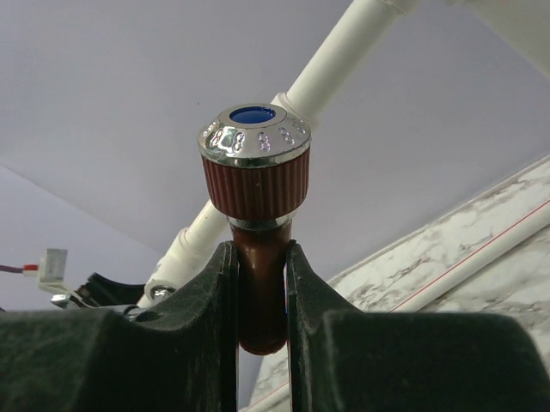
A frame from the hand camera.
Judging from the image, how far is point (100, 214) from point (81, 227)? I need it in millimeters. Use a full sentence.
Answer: Measured in 3D, the distance from point (100, 214) to point (81, 227) is 66 millimeters.
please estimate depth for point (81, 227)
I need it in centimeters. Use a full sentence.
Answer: Relative to the camera, point (81, 227) sits at a depth of 94.6 centimeters.
